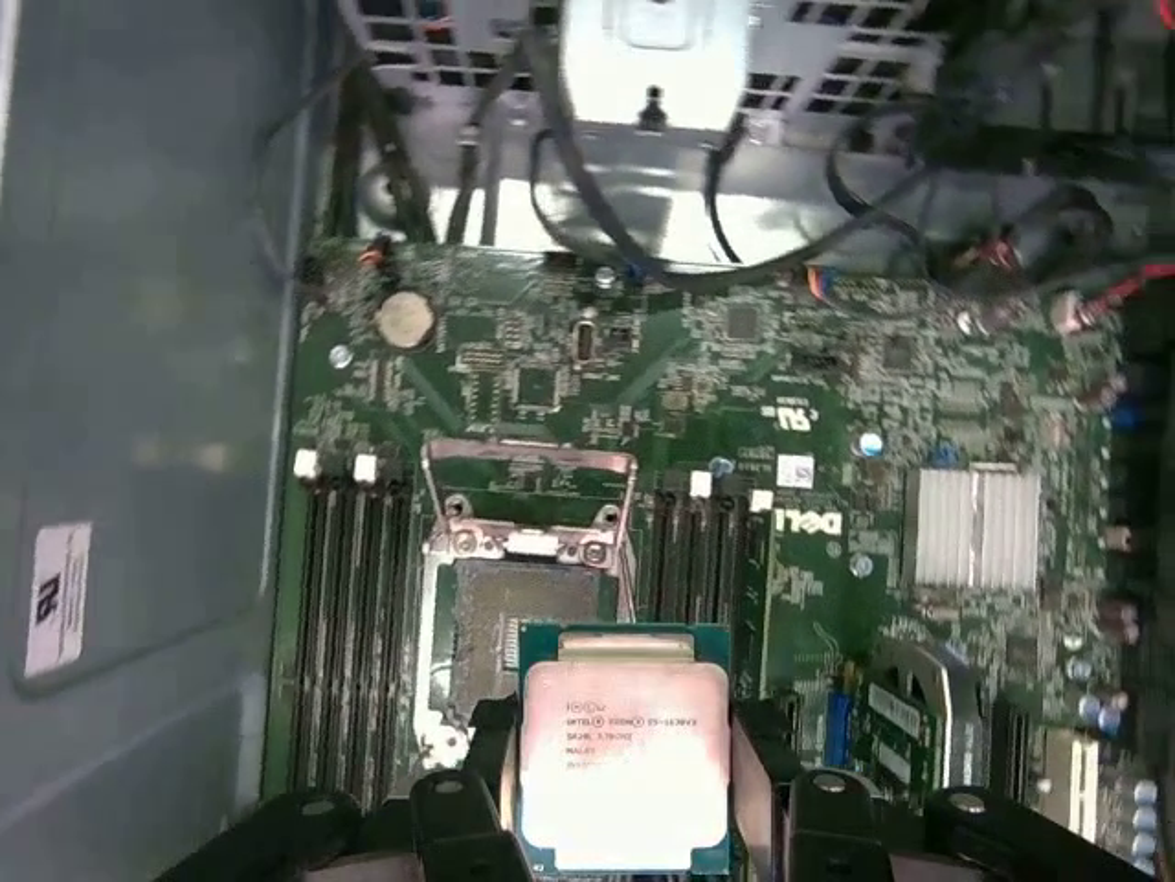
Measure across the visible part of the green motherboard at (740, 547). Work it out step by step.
Real size: about 30.2 cm
Edge pixels: (283, 517), (1102, 572)
Size in the image = sqrt((1102 - 283)^2 + (572 - 517)^2) = 821 px
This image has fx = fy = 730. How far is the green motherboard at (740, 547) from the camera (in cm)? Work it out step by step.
Distance = focal length * real size / size in the image = 730 * 30.2 / 821 = 26.9 cm
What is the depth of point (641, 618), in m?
0.26
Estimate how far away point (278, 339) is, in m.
0.26
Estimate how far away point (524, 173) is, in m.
0.28
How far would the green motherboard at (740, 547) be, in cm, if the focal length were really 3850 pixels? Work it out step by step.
Distance = focal length * real size / size in the image = 3850 * 30.2 / 821 = 141.6 cm
